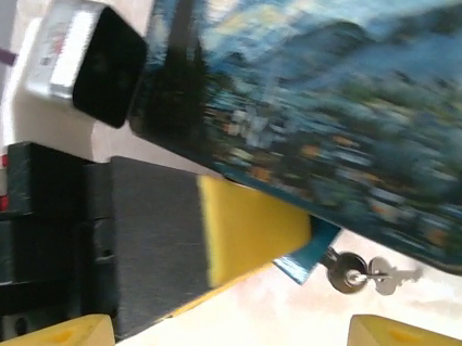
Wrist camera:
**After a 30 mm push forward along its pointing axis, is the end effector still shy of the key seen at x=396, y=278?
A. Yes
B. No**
A

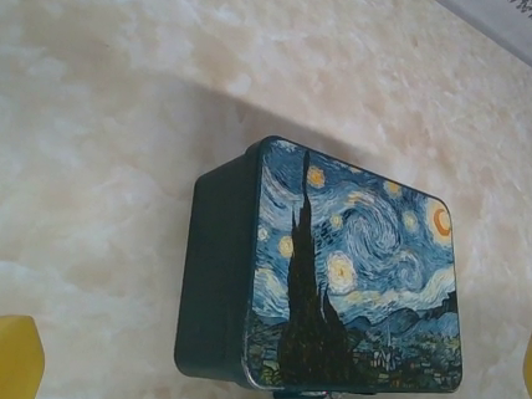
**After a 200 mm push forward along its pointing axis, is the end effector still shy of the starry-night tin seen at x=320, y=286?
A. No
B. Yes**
A

